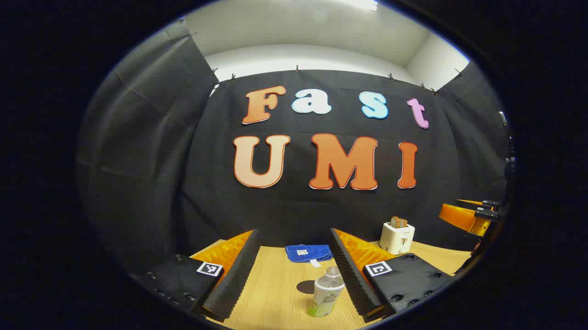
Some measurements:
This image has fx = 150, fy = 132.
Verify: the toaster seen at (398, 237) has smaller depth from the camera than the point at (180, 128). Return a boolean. true
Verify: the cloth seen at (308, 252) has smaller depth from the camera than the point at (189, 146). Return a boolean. true
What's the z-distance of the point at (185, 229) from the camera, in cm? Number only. 59
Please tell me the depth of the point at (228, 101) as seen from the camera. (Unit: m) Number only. 0.79
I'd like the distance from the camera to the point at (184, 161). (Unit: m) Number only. 0.63
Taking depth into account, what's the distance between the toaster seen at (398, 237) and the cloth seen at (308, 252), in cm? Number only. 39
